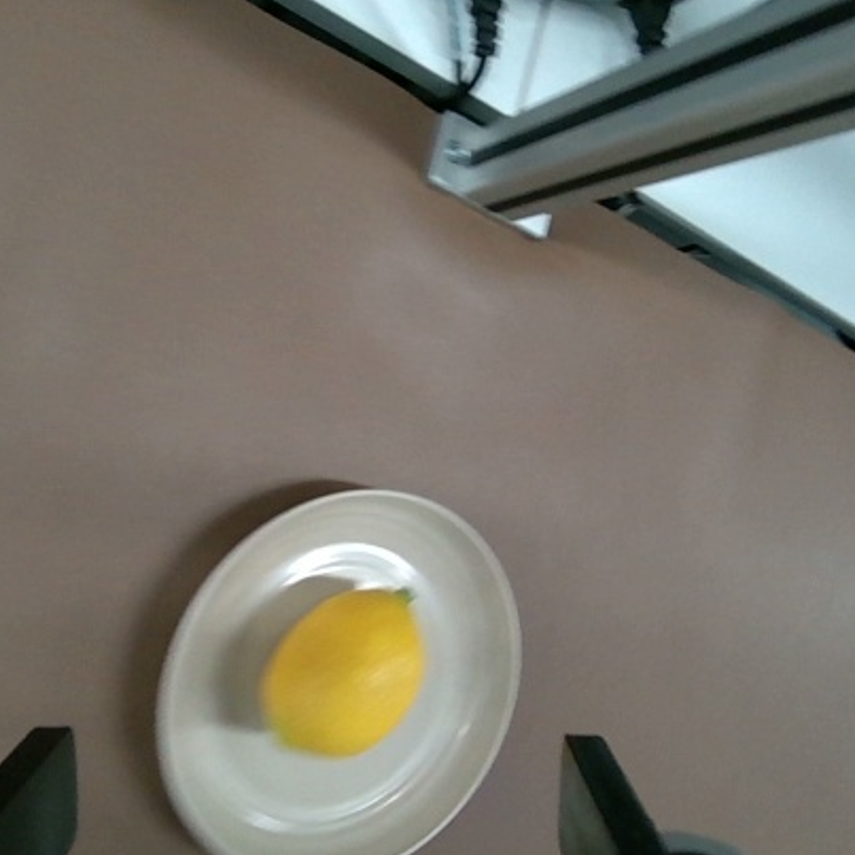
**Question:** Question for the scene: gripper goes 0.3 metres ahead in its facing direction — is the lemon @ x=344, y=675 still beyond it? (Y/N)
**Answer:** N

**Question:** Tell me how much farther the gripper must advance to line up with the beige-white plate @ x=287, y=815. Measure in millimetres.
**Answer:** 228

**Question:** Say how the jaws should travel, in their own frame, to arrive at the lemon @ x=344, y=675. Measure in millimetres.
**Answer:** left: 1; down: 44; forward: 182

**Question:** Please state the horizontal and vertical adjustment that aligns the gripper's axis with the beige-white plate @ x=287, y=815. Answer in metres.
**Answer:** left: 0.03; down: 0.13

